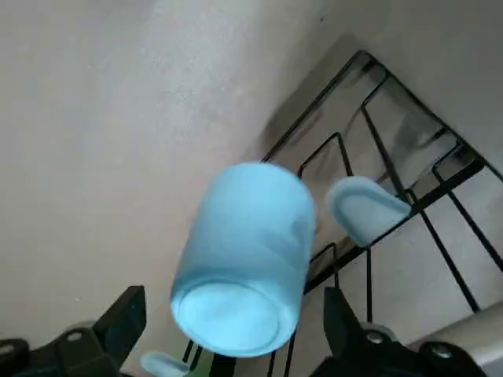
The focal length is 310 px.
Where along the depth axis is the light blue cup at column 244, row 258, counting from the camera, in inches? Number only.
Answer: 4.9
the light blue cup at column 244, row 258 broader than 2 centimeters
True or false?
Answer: true
